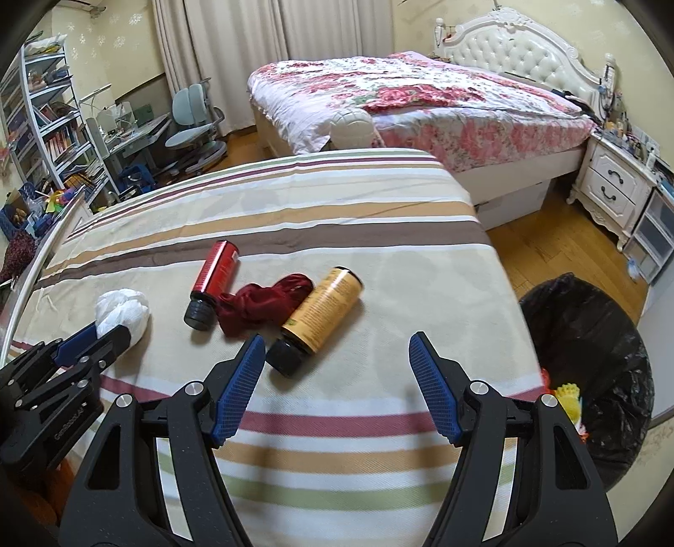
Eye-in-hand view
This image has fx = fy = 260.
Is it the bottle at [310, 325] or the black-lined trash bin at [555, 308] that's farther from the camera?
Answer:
Probably the black-lined trash bin.
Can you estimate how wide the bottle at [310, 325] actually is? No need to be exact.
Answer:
I'd say 2 cm.
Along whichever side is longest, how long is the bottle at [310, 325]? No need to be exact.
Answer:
Around 7 cm, longest side.
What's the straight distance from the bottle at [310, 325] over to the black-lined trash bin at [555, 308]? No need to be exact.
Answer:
It's about 32 cm.
